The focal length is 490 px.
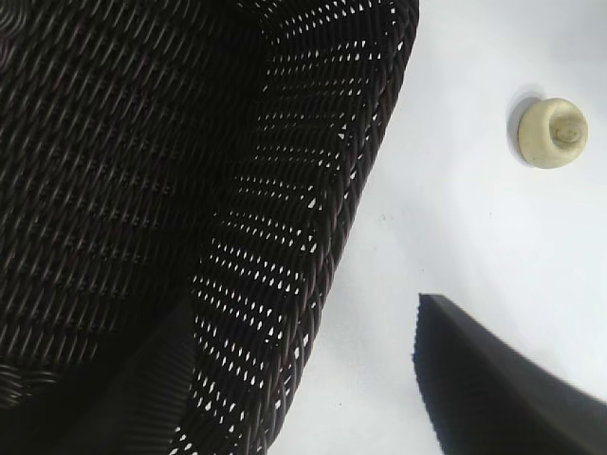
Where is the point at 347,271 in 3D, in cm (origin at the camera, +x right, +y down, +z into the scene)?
(2.7, 4.1, 35.1)

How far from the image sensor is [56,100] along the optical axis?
251 mm

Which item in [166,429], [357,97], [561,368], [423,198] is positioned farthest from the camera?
[561,368]

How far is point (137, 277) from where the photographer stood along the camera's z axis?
278mm

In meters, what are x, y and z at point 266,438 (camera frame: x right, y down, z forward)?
(-0.019, 0.098, 0.215)

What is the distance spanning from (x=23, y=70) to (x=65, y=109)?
0.025m

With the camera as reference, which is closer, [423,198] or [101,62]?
[101,62]

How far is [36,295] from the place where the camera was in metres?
0.253

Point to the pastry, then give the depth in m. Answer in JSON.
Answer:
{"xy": [552, 133], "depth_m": 0.423}

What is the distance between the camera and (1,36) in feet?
0.779

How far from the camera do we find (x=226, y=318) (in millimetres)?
257

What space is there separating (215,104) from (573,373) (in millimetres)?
445

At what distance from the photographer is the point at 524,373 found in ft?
0.282

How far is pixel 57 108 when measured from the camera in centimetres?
25.2

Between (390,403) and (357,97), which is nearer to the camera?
(357,97)

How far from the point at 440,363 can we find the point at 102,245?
0.213m

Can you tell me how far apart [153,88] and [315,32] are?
0.096 meters

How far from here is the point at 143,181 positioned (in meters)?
0.274
